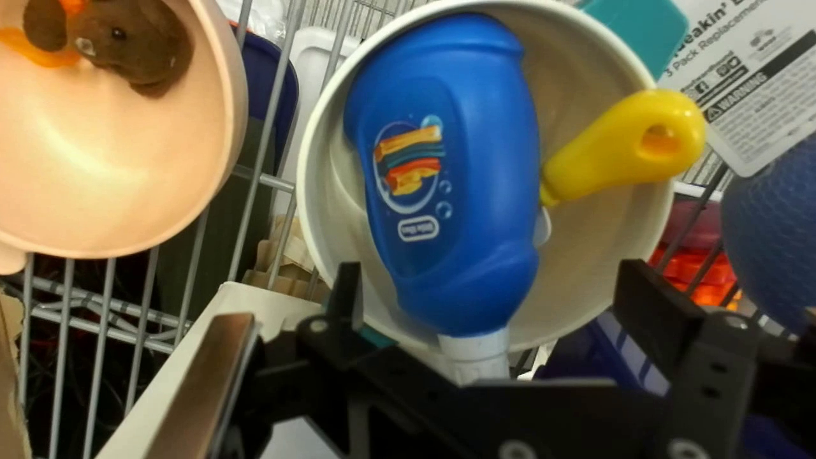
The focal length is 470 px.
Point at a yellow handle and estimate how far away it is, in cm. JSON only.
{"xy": [625, 146], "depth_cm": 13.9}
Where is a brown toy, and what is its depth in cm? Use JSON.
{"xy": [137, 44], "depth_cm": 16.7}
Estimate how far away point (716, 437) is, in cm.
7.1
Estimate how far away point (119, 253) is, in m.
0.173
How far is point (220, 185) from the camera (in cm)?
17.3
